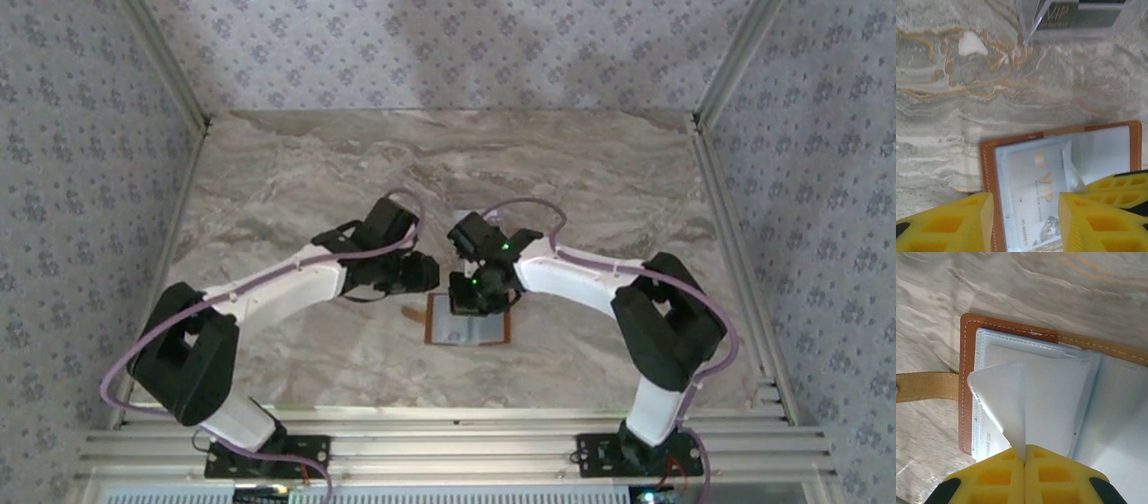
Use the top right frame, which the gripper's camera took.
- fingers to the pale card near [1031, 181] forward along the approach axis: 7.2 centimeters.
